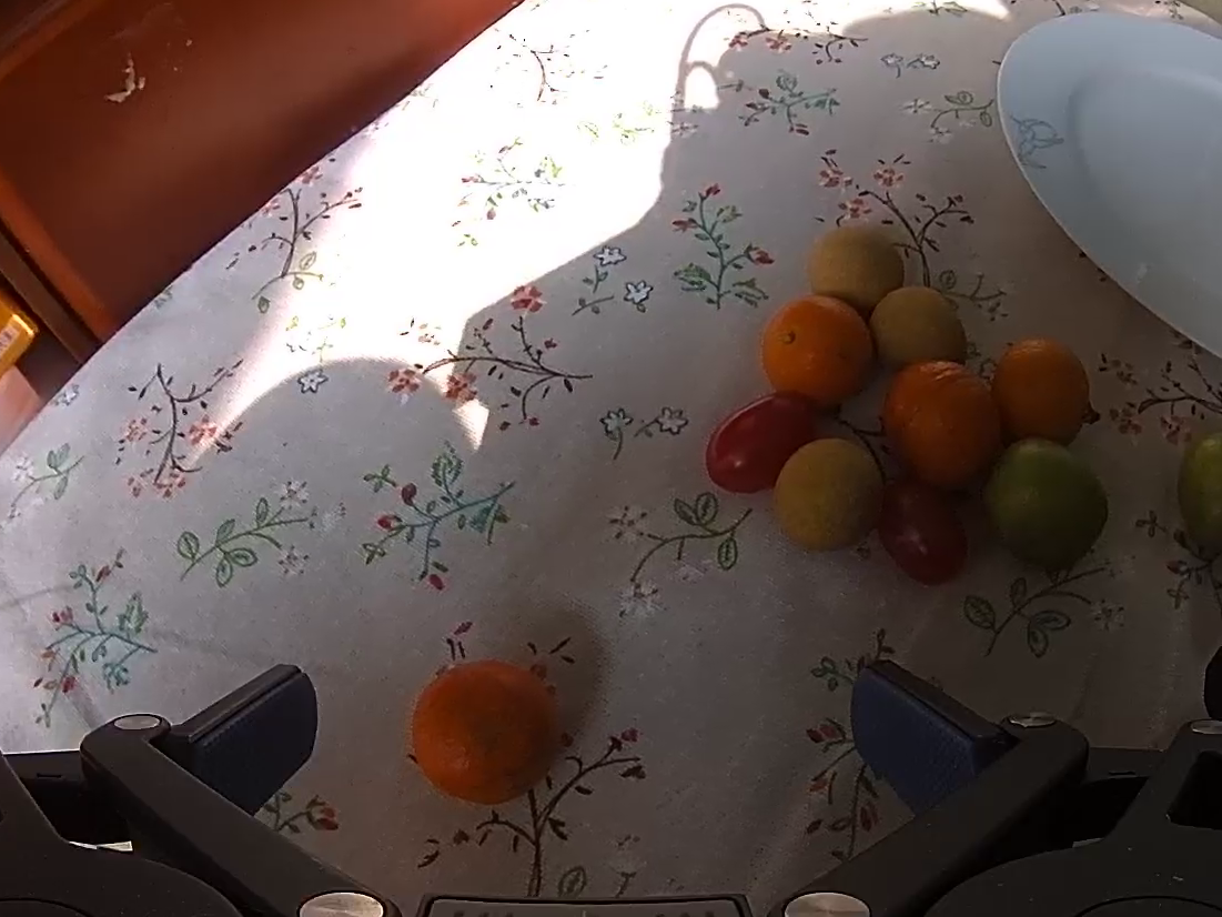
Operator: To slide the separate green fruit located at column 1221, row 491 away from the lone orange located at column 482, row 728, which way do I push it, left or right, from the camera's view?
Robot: right
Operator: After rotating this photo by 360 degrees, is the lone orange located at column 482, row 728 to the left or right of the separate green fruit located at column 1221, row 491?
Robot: left
